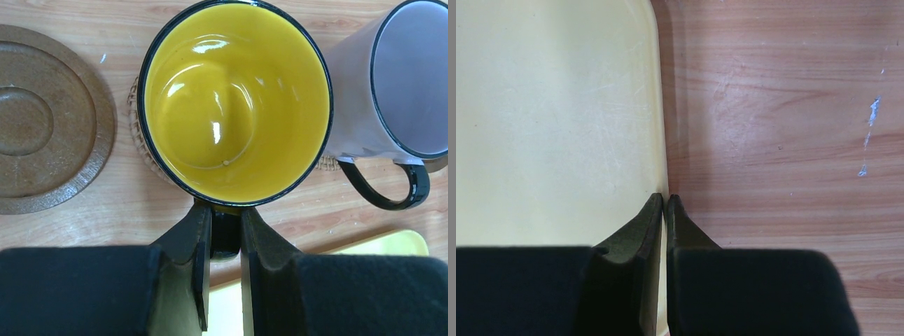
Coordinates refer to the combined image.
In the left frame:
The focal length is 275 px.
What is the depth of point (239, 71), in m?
0.15
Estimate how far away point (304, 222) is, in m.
0.24
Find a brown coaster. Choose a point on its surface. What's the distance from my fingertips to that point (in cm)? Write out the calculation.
Where the fingertips would meet: pixel (226, 204), depth ≈ 14.9 cm
Brown coaster: pixel (42, 119), depth ≈ 16.6 cm
Forward = object depth - fingertip depth = 16.6 - 14.9 = 1.7 cm
Right of the fingertips ≈ -11.4 cm
Down from the fingertips ≈ -5.0 cm
Total distance = sqrt(forward^2 + right^2 + down^2) = sqrt(1.7^2 + (-11.4)^2 + (-5.0)^2) = 12.6 cm
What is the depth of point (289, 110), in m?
0.15
